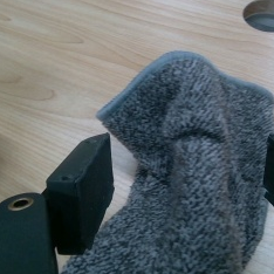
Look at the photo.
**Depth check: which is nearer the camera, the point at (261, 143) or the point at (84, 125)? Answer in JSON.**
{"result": "point at (261, 143)"}

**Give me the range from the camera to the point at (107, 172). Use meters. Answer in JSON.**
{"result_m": 0.093}

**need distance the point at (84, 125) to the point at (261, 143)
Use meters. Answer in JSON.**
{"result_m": 0.129}

